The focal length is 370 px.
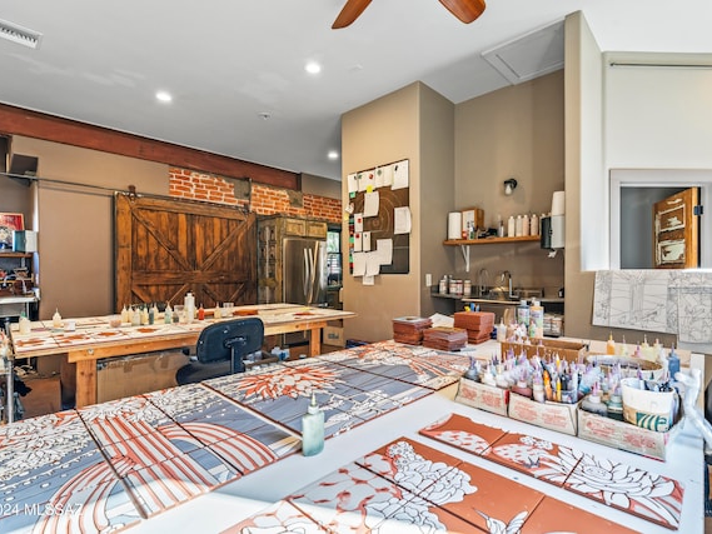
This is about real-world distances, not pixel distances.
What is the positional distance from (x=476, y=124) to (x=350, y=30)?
175 centimetres

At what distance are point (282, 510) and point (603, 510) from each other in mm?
625

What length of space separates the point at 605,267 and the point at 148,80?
4.61 metres

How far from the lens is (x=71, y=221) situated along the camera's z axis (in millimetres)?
4786

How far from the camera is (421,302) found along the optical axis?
3.68m

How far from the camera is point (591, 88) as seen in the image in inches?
115

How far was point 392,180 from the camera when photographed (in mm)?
3870

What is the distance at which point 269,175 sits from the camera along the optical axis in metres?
6.66

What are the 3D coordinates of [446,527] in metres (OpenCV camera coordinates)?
(0.17, 0.47, 0.67)

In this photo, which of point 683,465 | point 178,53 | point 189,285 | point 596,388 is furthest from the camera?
point 189,285

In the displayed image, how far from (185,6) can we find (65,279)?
3.68 m

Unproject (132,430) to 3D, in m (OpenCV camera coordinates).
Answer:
(-0.63, 0.47, 1.09)

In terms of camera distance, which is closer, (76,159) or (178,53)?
(178,53)

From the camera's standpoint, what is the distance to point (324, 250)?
20.0 ft

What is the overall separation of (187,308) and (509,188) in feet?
10.8

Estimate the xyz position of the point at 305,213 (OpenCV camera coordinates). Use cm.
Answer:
(-92, -100, 701)

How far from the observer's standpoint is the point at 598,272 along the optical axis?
2633 millimetres

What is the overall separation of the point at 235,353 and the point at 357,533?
80.8 inches

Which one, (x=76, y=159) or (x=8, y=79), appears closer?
(x=8, y=79)

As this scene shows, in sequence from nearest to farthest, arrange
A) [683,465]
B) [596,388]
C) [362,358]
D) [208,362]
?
1. [683,465]
2. [596,388]
3. [362,358]
4. [208,362]

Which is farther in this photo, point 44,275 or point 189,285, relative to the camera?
point 189,285

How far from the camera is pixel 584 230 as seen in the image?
9.08ft

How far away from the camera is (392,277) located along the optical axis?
392 cm
